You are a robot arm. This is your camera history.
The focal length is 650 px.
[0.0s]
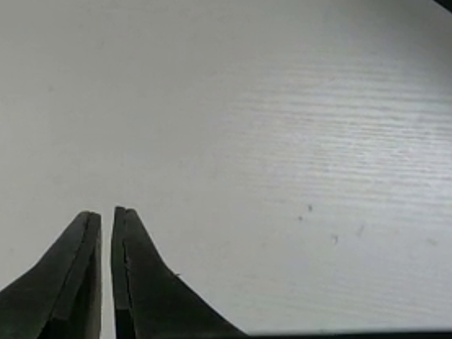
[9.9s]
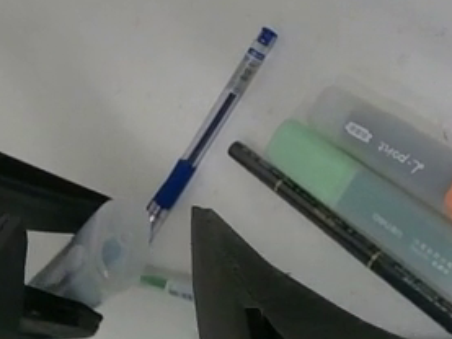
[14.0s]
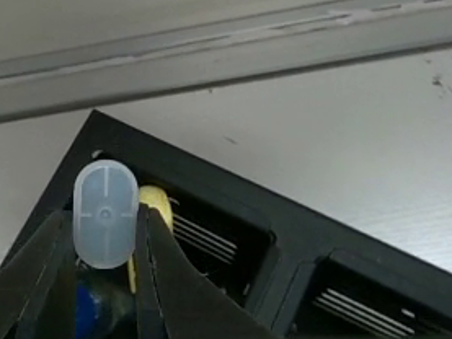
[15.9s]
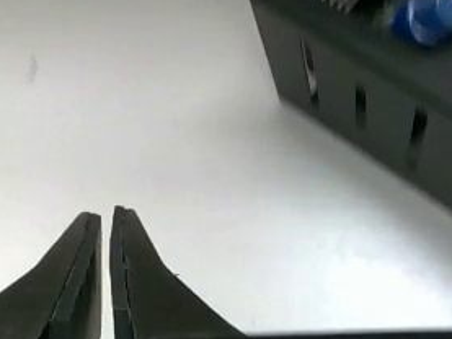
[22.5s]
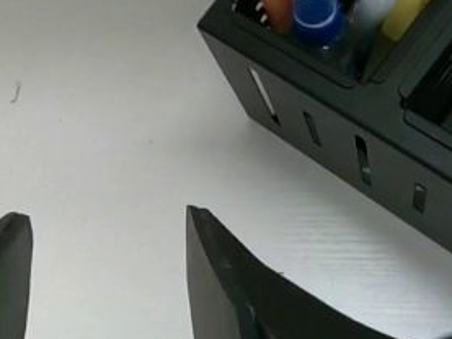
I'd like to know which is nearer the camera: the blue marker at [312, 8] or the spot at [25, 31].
The blue marker at [312, 8].
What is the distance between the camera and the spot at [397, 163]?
29.1 cm.
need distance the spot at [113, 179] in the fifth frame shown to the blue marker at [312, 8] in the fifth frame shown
21.0 cm.
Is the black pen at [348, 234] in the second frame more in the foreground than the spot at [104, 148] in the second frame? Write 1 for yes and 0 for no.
1
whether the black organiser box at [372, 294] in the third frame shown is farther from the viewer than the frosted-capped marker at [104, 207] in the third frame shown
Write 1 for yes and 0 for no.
1
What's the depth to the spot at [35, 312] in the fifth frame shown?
42.9 cm.
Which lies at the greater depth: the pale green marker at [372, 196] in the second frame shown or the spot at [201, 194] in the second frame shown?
The spot at [201, 194] in the second frame shown.
